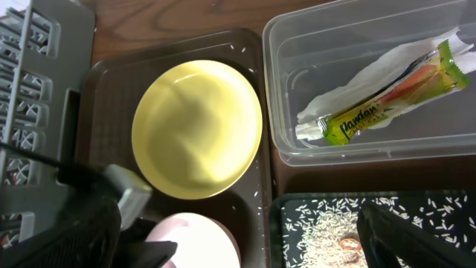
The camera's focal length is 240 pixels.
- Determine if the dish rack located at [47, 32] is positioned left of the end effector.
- Yes.
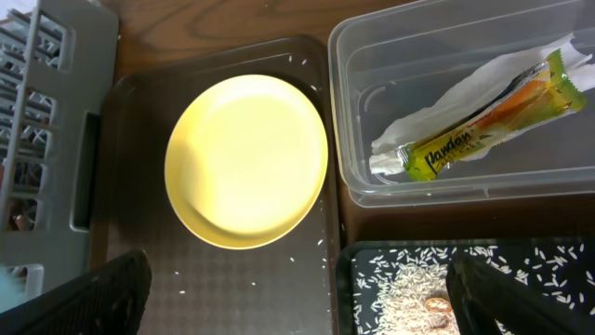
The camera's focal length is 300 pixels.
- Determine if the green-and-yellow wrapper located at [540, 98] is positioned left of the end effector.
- No.
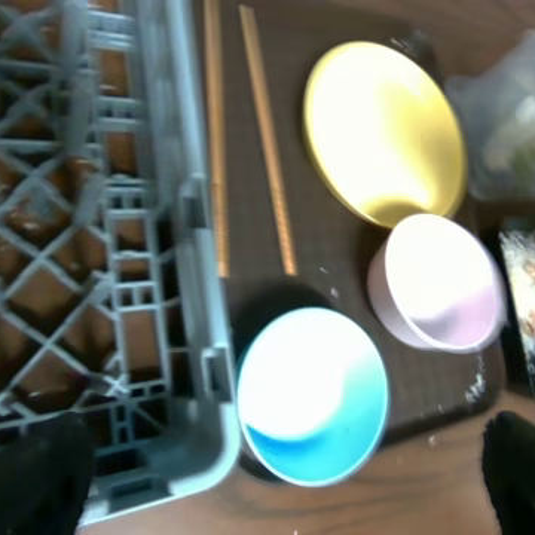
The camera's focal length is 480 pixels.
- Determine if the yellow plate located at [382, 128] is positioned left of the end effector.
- No.
